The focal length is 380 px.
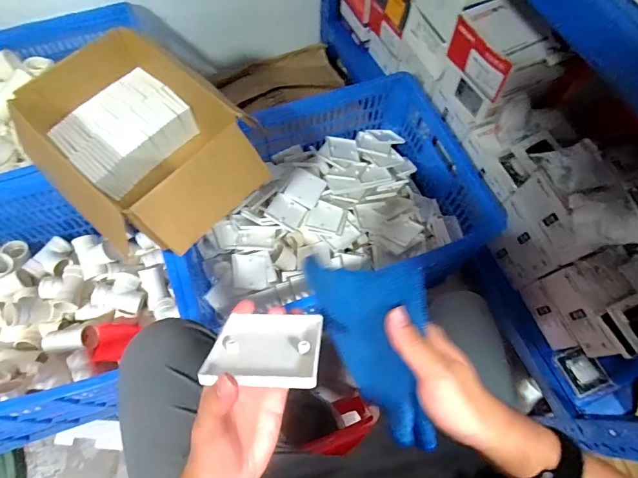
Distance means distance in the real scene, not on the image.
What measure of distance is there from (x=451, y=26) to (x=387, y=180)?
0.36 meters

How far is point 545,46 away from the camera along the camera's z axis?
0.70 metres

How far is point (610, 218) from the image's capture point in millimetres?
674

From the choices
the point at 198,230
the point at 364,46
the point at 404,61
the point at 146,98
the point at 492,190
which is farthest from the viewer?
the point at 364,46

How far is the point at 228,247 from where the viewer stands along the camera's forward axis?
0.91 m

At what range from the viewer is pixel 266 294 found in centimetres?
88.3

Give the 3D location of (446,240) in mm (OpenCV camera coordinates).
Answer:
(301, 4, 906)

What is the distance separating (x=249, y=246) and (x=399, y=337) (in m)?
0.67

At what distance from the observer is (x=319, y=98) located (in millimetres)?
1026

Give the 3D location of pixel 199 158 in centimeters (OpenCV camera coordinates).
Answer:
(-20.3, -13.6, 65.0)

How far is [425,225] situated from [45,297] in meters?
0.94

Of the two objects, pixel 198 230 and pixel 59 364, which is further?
pixel 59 364

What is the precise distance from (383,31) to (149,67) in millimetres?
628

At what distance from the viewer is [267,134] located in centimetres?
102.2

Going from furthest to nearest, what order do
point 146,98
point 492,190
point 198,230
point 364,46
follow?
1. point 364,46
2. point 492,190
3. point 146,98
4. point 198,230

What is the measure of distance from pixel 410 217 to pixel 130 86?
696mm

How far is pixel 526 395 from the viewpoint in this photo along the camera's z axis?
1025 mm

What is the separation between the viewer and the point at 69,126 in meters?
0.75

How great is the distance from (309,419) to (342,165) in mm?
614

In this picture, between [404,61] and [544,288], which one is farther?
[404,61]

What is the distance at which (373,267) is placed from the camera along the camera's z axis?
36.34 inches

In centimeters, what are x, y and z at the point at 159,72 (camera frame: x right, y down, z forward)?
(-35.0, -36.5, 83.8)
